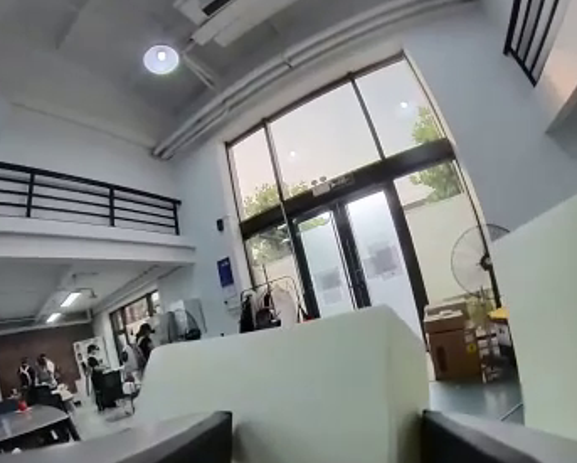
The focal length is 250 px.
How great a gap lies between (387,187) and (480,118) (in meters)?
1.478

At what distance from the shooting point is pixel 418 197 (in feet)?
10.098

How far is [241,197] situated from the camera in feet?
14.934

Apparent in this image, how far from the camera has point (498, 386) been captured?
1.362 m

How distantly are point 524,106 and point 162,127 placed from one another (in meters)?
6.115

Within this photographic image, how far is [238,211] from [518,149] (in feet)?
13.765

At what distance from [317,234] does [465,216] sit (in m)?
2.028

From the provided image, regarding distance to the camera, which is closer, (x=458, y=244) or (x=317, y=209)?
(x=458, y=244)

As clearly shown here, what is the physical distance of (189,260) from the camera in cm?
447.1

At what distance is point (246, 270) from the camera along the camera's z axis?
162.23 inches

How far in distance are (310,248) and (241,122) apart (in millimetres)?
2625

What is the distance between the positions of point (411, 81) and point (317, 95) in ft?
4.916

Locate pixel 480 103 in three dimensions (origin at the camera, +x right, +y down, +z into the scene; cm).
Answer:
(229.2, -172.4, 257.0)

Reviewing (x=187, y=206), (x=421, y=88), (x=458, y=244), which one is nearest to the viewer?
(x=458, y=244)

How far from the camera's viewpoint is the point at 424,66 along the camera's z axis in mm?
3030

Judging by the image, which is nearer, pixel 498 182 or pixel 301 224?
pixel 498 182

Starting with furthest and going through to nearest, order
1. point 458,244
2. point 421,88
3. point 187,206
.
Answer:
point 187,206, point 421,88, point 458,244

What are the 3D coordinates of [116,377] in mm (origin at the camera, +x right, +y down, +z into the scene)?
(-3516, 2689, 4025)

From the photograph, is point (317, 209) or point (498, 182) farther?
point (317, 209)

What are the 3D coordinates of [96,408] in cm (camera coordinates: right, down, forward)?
(-431.4, 350.2, 397.0)

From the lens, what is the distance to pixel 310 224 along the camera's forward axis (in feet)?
12.399

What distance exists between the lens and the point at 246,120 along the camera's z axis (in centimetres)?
452.6

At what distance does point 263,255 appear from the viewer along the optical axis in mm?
4127
